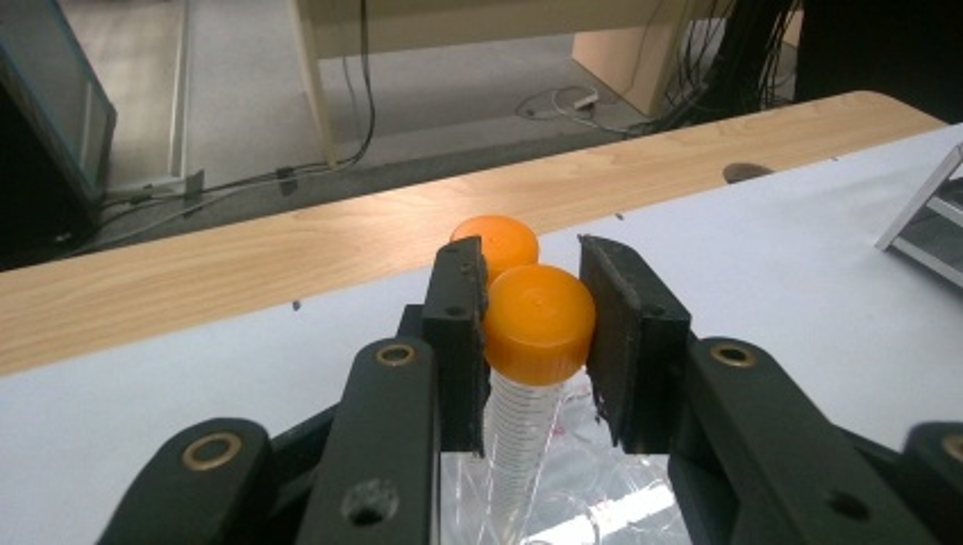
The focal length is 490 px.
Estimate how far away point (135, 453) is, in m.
0.195
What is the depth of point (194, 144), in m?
1.620
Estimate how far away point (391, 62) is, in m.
2.124
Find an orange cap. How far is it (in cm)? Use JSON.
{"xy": [539, 316], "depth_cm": 8.8}
